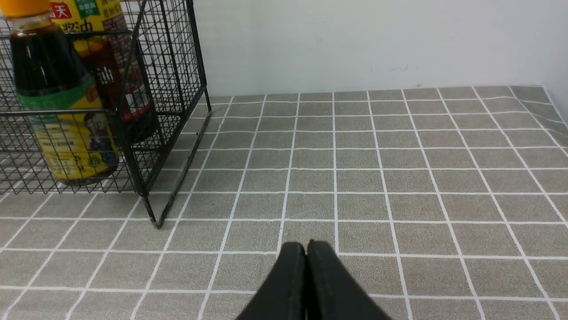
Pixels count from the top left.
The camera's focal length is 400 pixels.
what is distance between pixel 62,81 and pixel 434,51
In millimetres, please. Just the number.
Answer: 450
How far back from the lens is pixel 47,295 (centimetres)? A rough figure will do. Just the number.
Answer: 31
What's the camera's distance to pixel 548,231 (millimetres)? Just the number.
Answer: 340
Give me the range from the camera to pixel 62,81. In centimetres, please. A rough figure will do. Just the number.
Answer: 31
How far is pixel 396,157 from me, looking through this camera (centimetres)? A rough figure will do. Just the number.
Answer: 44
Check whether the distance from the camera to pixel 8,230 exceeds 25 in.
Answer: No
